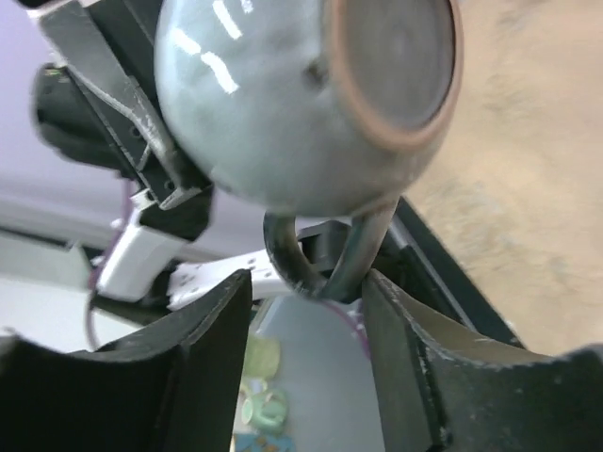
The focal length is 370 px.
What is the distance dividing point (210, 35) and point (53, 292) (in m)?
3.19

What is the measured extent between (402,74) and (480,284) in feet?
1.16

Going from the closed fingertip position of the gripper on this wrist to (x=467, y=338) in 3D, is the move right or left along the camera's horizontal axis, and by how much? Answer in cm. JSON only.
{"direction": "right", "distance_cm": 3.5}

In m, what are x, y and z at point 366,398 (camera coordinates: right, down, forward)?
(0.078, 0.229, 0.505)

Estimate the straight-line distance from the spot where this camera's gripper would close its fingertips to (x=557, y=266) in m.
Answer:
0.29

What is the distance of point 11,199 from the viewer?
62.8 centimetres

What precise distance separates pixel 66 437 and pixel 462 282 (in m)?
0.43

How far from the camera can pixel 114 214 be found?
0.68 meters

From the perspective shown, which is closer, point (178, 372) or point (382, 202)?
point (178, 372)

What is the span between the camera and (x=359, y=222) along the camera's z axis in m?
0.12

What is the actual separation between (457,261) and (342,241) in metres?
0.14

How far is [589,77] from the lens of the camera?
34.7cm

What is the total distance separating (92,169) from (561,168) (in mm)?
676

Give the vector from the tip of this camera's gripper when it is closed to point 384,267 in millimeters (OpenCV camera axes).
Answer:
(99, 29, 326)

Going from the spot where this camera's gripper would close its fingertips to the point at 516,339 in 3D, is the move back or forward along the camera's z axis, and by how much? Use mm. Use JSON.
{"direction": "forward", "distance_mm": 194}

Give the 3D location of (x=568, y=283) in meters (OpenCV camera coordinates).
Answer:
(0.224, 0.045, 0.315)

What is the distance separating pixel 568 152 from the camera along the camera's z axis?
1.136ft

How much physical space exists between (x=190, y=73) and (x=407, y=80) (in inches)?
2.14

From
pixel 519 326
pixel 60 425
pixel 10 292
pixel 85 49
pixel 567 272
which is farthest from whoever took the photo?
pixel 10 292

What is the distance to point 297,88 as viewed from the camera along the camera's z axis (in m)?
0.08

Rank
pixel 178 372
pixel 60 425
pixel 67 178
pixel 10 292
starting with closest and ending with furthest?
pixel 60 425, pixel 178 372, pixel 67 178, pixel 10 292

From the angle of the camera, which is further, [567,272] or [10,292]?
[10,292]

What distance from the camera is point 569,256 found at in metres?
0.32

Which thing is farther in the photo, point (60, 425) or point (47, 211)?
point (47, 211)

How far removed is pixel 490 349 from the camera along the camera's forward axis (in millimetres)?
68

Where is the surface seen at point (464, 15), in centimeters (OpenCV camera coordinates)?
(22.9, -31.9, 54.1)

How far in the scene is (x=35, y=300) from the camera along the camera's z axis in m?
2.56
